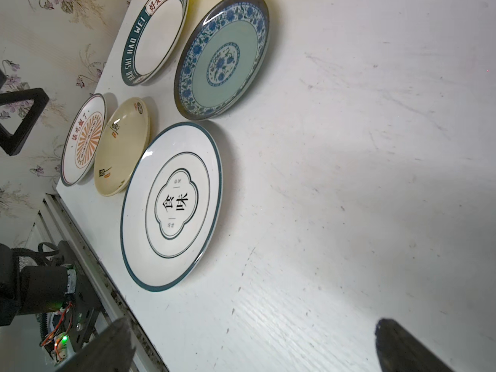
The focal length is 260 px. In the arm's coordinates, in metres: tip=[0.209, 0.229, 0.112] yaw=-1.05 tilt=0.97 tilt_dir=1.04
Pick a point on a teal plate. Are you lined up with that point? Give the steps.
Teal plate: pixel (222, 56)
Going straight down, the gripper lands at: (340, 306)
Error right in the image ≈ -0.113 m
Error up in the image ≈ 0.262 m
Image right, in the arm's axes = (cos(yaw), sin(yaw)) = (cos(-1.05), sin(-1.05)) = (0.498, -0.867)
Image up, in the arm's axes = (-sin(yaw), cos(yaw)) = (0.867, 0.498)
Move = error right * image right + error up * image up = -0.113 * (0.498, -0.867) + 0.262 * (0.867, 0.498) = (0.171, 0.228) m
Goal = tip + move = (0.209, 0.229) + (0.171, 0.228) = (0.380, 0.457) m
Distance to move = sqrt(0.171^2 + 0.228^2) = 0.285 m
Lined up (within 0.02 m)? 0.285 >= 0.02, so no
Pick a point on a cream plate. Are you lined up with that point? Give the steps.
Cream plate: pixel (126, 134)
Going straight down, the gripper lands at: (340, 306)
Error right in the image ≈ -0.328 m
Error up in the image ≈ 0.234 m
Image right, in the arm's axes = (cos(yaw), sin(yaw)) = (cos(-1.05), sin(-1.05)) = (0.498, -0.867)
Image up, in the arm's axes = (-sin(yaw), cos(yaw)) = (0.867, 0.498)
Move = error right * image right + error up * image up = -0.328 * (0.498, -0.867) + 0.234 * (0.867, 0.498) = (0.040, 0.401) m
Goal = tip + move = (0.209, 0.229) + (0.040, 0.401) = (0.249, 0.630) m
Distance to move = sqrt(0.040^2 + 0.401^2) = 0.403 m
Lined up (within 0.02 m)? 0.403 >= 0.02, so no
